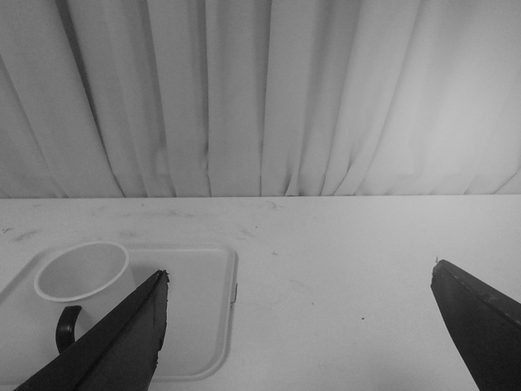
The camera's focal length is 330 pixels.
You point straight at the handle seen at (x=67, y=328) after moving 19.0 centimeters left and 18.6 centimeters down.
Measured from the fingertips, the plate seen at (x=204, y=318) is 33.3 centimeters away.
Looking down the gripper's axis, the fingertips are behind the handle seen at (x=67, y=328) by 12.4 centimeters.
